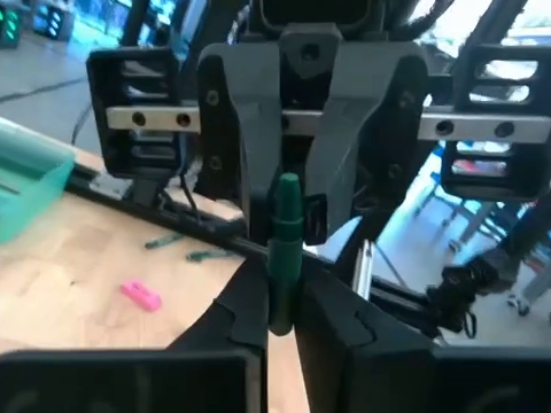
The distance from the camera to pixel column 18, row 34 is 433cm.
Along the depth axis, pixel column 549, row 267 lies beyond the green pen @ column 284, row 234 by 369cm.
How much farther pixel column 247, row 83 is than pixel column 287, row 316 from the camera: 3cm.
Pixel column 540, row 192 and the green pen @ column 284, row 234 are 12cm apart.
